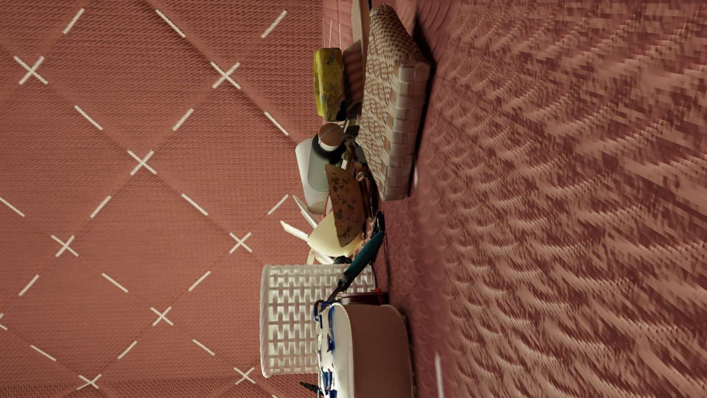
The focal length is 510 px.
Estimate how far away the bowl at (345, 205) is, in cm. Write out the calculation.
Edges: (329, 164), (344, 246)
Actual size across the view ~ 14.0 cm
Apparent size = sqrt((344 - 329)**2 + (246 - 164)**2) = 83 px
Distance from the camera = focal length * actual size / apparent size = 510 * 14.0 / 83 = 86.0 cm
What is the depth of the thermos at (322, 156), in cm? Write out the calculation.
Edges: (336, 123), (313, 189)
Actual size across the view ~ 12.5 cm
Apparent size = sqrt((336 - 313)**2 + (189 - 123)**2) = 70 px
Distance from the camera = focal length * actual size / apparent size = 510 * 12.5 / 70 = 91.1 cm
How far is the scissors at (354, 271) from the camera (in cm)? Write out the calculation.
Edges: (383, 231), (319, 311)
Actual size across the view ~ 14.6 cm
Apparent size = sqrt((383 - 319)**2 + (311 - 231)**2) = 102 px
Distance from the camera = focal length * actual size / apparent size = 510 * 14.6 / 102 = 73.0 cm
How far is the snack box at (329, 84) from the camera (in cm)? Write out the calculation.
Edges: (327, 47), (331, 121)
Actual size across the view ~ 12.9 cm
Apparent size = sqrt((331 - 327)**2 + (121 - 47)**2) = 74 px
Distance from the camera = focal length * actual size / apparent size = 510 * 12.9 / 74 = 88.9 cm
